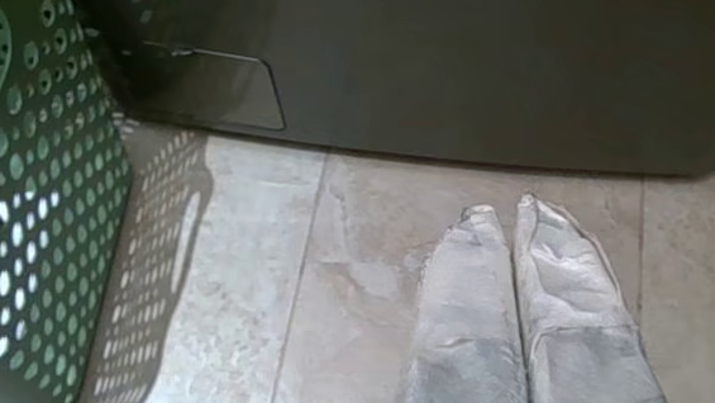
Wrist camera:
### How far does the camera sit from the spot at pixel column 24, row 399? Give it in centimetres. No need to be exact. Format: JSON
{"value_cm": 66}

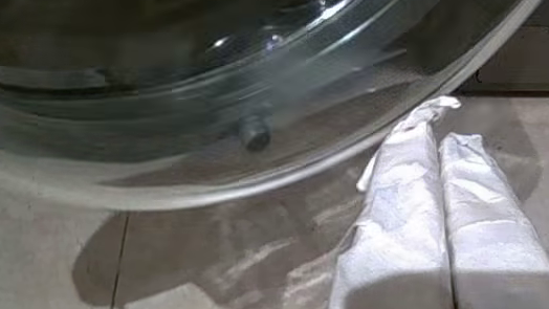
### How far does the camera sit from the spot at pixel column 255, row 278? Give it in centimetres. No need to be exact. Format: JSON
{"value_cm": 78}

